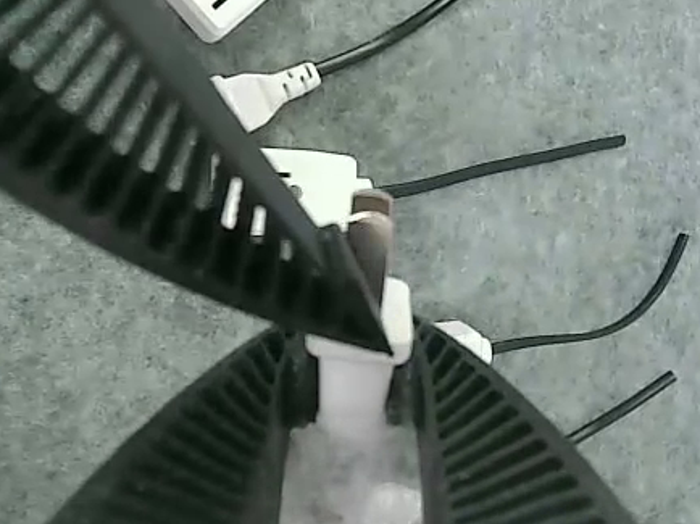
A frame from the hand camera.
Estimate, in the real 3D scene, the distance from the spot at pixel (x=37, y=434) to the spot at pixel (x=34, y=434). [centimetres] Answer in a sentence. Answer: The direct distance between the spot at pixel (x=37, y=434) and the spot at pixel (x=34, y=434) works out to 0.1 centimeters.
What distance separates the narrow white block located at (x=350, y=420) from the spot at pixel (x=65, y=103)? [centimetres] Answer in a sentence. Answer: From the narrow white block located at (x=350, y=420) to the spot at pixel (x=65, y=103) it is 7.1 centimeters.
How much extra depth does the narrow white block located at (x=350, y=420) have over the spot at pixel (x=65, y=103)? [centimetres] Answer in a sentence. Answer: The offset in depth of the narrow white block located at (x=350, y=420) relative to the spot at pixel (x=65, y=103) is 4.8 centimeters.
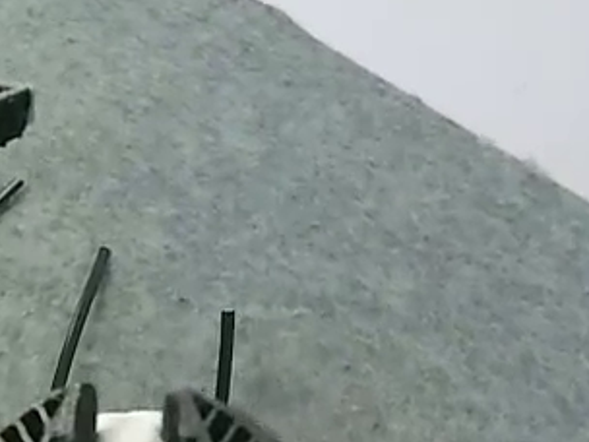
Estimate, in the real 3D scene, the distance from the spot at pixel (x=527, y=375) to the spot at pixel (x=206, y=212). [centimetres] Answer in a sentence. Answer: The direct distance between the spot at pixel (x=527, y=375) and the spot at pixel (x=206, y=212) works out to 16.1 centimeters.
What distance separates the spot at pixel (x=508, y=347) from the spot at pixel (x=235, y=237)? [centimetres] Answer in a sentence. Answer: From the spot at pixel (x=508, y=347) to the spot at pixel (x=235, y=237) it is 13.2 centimeters.
